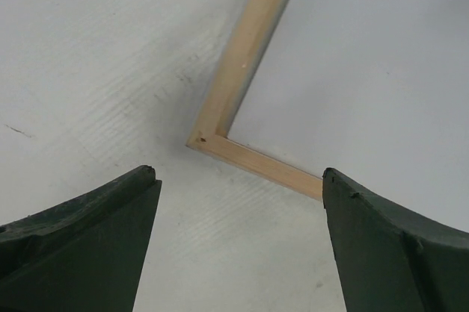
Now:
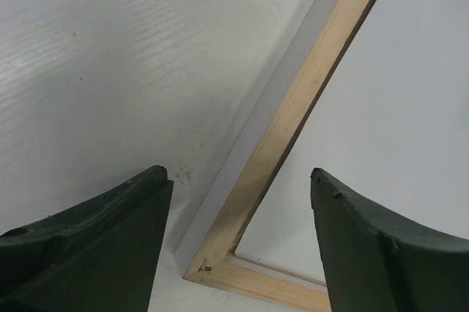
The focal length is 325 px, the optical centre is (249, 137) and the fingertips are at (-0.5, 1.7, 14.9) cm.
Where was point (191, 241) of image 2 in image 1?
[190, 119]
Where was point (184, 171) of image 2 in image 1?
[186, 76]
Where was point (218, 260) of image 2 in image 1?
[209, 134]
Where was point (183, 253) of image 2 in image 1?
[185, 128]
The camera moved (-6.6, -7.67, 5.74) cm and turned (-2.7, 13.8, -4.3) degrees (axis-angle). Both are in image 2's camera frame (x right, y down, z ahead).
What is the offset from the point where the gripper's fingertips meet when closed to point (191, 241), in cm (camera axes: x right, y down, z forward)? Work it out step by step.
In image 1: (190, 119)
Lens distortion: small
Corrected for the turn = (190, 119) rotated by (2.7, -13.8, 4.3) degrees = (106, 94)
Disparity in y = 94 - 241 = -147 px
Pixels from centre = 94 - 137 = -43 px
Depth = (focal length × move down - pixels from centre × move ahead) / disparity = (325 × (-7.67) - (-43) × 5.74) / (-147) = (-2492.75 - (-246.82)) / (-147) = -2245.93 / (-147) = 15.3 cm
Right of the camera = (x - centre x) × depth / focal length = (191 - 249) × 15.3 / 325 = -2.7 cm
Down from the camera = (y - centre y) × depth / focal length = (241 - 137) × 15.3 / 325 = 4.9 cm
From the fingertips = (right, down, depth) - fingertips = (-2.7, 4.9, 15.3) - (-0.5, 1.7, 14.9) = (-2.2, 3.2, 0.4) cm
If I closed now, would that point be between the fingertips? no
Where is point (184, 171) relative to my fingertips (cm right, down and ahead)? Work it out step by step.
In image 1: (186, 76)
Lens distortion: small
Corrected for the turn = (186, 76) rotated by (2.7, -13.8, 4.3) degrees = (104, 46)
Disparity in y = 46 - 171 = -125 px
Pixels from centre = 46 - 137 = -91 px
Depth = (focal length × move down - pixels from centre × move ahead) / disparity = (325 × (-7.67) - (-91) × 5.74) / (-125) = (-2492.75 - (-522.34)) / (-125) = -1970.41 / (-125) = 15.8 cm
Right of the camera = (x - centre x) × depth / focal length = (184 - 249) × 15.8 / 325 = -3.2 cm
Down from the camera = (y - centre y) × depth / focal length = (171 - 137) × 15.8 / 325 = 1.7 cm
From the fingertips = (right, down, depth) - fingertips = (-3.2, 1.7, 15.8) - (-0.5, 1.7, 14.9) = (-2.7, 0.0, 0.9) cm
If I closed now, would that point be between the fingertips? maybe
